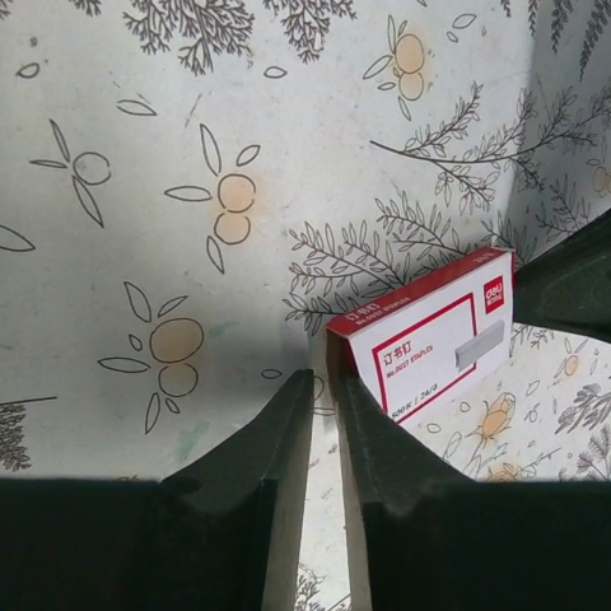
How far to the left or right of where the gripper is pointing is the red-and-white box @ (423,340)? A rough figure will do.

Should be 3cm right.

